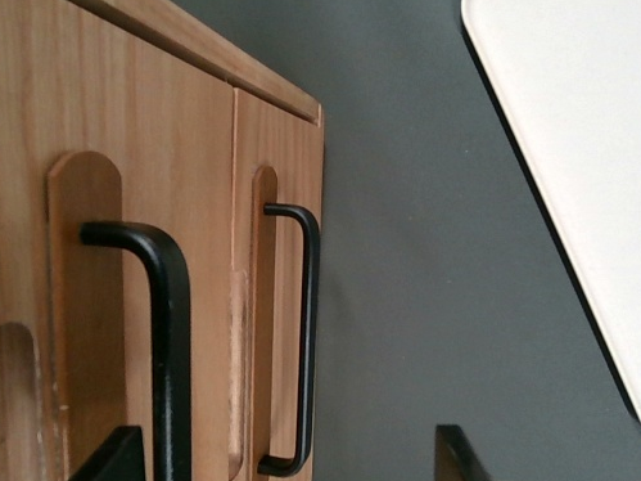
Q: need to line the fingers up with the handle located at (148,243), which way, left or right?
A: left
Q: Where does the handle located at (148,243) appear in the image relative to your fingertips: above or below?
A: above
